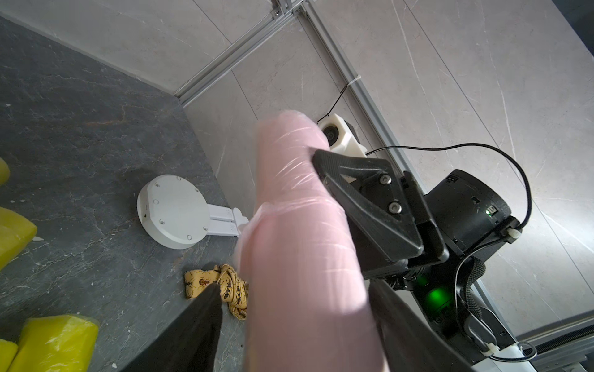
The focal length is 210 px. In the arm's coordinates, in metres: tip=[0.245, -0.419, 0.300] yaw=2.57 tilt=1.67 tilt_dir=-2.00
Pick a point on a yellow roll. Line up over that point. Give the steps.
Yellow roll: at (56, 341)
Going straight down, the gripper lands: below the picture
Offset right in the picture ≈ -0.032 m
Offset up in the picture ≈ 0.055 m
Picture right, in the arm's axes = (cos(yaw), sin(yaw)) = (cos(2.57), sin(2.57)) = (-0.841, 0.541)
Picture up, in the arm's axes = (-sin(yaw), cos(yaw)) = (-0.541, -0.841)
Move = offset right × picture right + offset up × picture up = -0.032 × (-0.841, 0.541) + 0.055 × (-0.541, -0.841) = (-0.003, -0.064) m
New position = tip + move = (0.245, -0.419) + (-0.003, -0.064) = (0.242, -0.483) m
Distance to move = √((-0.003)² + (-0.064)²) = 0.064 m
Lined up to begin with (within 0.02 m)? 0.064 ≥ 0.02, so no
